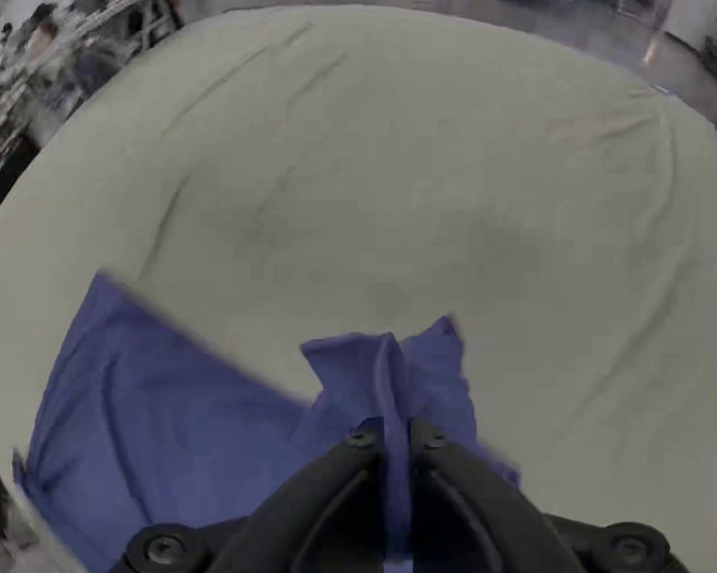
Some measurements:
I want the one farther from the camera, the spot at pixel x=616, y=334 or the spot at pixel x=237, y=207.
the spot at pixel x=237, y=207
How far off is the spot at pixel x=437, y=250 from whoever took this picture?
33.6 centimetres
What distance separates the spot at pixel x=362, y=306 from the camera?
31.6 centimetres
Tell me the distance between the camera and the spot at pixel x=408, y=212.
36.2 centimetres
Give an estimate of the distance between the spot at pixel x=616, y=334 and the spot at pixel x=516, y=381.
13.8 centimetres
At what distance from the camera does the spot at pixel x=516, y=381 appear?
26.7 centimetres
